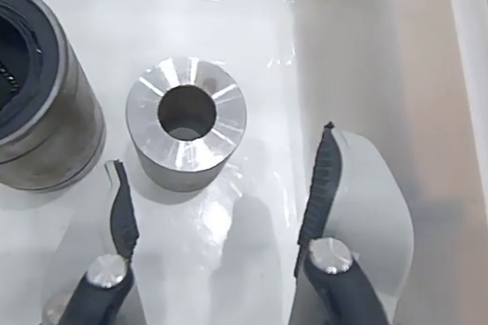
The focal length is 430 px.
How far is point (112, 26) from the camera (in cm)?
19.2
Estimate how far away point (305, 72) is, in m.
0.196
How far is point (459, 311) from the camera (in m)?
0.100
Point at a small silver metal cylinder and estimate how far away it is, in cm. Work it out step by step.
Pixel: (186, 113)
Opposite edges: (134, 86), (230, 155)
Size in pixels = √((230 - 134)² + (155 - 86)²) = 118 px
Physical size ≈ 3.8 cm
Depth = focal length × physical size / size in pixels = 430 × 3.8 / 118 = 13.8 cm
